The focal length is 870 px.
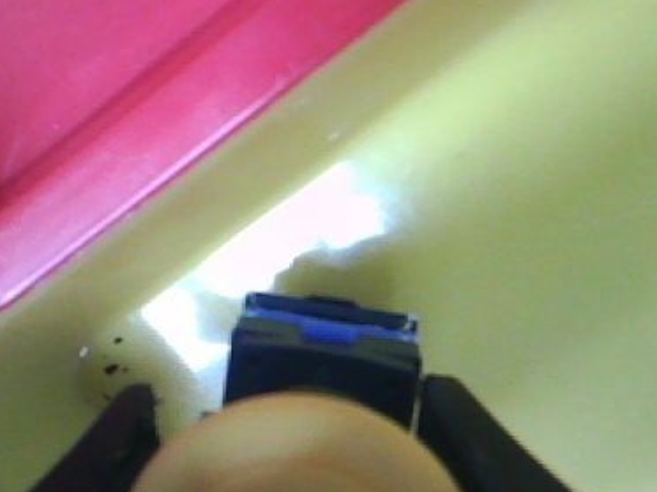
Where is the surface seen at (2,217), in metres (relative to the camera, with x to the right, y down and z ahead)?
(-0.055, -0.005, 0.145)

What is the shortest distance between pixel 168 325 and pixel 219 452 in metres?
0.088

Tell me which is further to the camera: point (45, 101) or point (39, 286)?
point (45, 101)

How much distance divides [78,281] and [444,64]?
78 millimetres

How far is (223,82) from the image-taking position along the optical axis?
5.43 inches

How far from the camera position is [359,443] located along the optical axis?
9.1 centimetres

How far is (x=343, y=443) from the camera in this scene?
0.297 feet

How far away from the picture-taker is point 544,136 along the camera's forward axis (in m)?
0.165

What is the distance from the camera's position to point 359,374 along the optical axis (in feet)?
0.389

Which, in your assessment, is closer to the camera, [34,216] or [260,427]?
[260,427]

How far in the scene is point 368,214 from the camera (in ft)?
0.556

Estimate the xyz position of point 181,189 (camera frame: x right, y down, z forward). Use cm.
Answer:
(-2.5, -1.0, 14.5)

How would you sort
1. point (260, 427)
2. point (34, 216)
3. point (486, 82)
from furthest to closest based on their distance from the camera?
point (486, 82) > point (34, 216) > point (260, 427)

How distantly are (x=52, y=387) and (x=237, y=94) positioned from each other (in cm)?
7.5

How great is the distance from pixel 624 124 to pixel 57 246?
0.104 m

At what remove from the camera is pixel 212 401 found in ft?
0.582

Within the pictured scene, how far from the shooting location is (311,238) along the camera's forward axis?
0.171m

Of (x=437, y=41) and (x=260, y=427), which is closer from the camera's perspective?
(x=260, y=427)

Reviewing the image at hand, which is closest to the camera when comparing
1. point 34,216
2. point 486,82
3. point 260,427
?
point 260,427

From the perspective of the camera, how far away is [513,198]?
166 millimetres

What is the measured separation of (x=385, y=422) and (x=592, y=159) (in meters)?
0.089

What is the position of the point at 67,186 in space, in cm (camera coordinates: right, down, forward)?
(-4.3, -1.0, 14.2)

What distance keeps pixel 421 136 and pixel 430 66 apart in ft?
0.044
